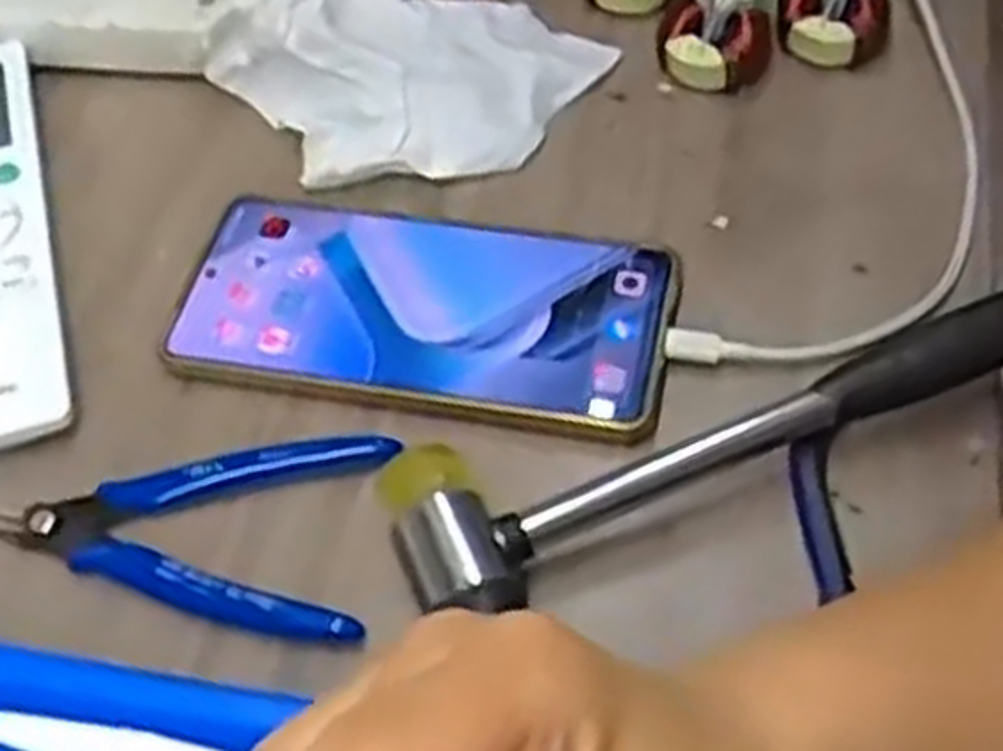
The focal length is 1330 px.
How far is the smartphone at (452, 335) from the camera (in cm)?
44.4
